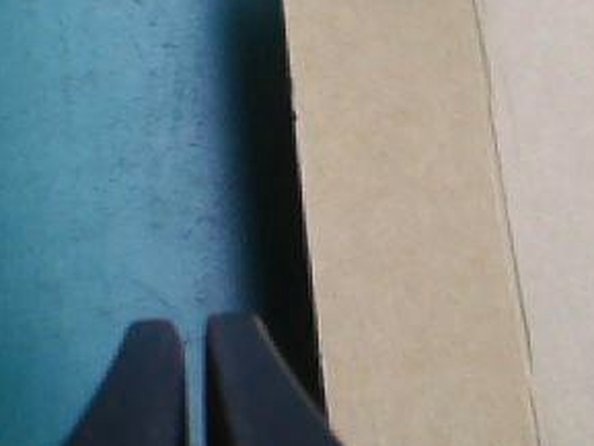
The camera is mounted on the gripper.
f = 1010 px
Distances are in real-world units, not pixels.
Measure the spot at x=105, y=272 to the spot at x=551, y=346, straight line.
roughly 15.5cm

depth from camera for the spot at x=551, y=346
roughly 36.7cm

How much more remote from the camera is the spot at x=562, y=227 than the spot at x=173, y=424?
roughly 28.0cm

How far away from the viewer does the spot at x=105, y=272 sit?
roughly 32.8cm

The spot at x=325, y=266 — depth?
roughly 34.8cm

